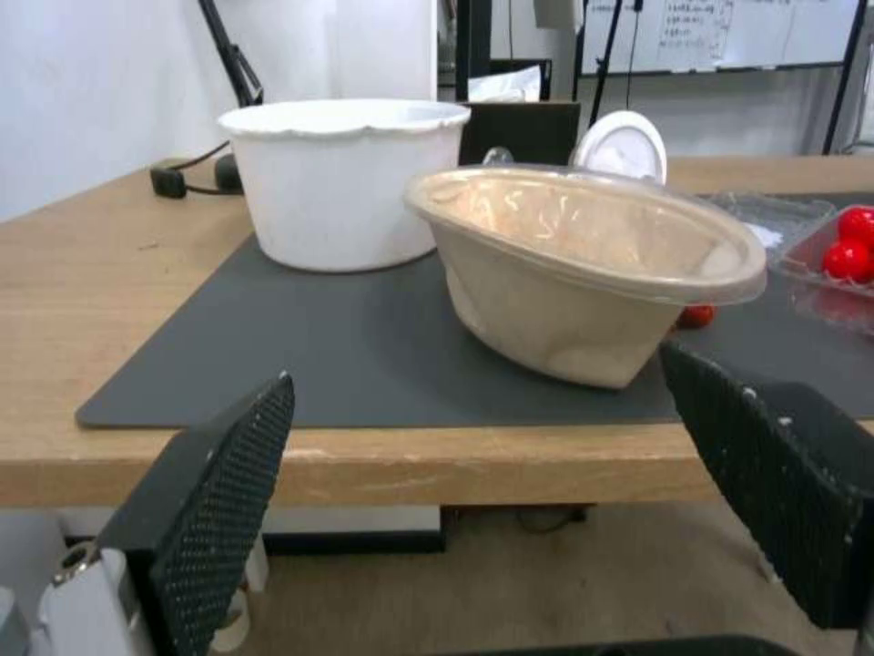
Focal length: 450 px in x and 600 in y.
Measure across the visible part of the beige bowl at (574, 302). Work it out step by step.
Real size ≈ 13.4 cm
Opposite edges: (562, 377), (596, 174)
Size in pixels = √((596 - 562)² + (377 - 174)²) = 206 px
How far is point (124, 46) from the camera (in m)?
0.755
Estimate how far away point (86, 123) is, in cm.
79.2
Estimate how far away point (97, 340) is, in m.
0.308
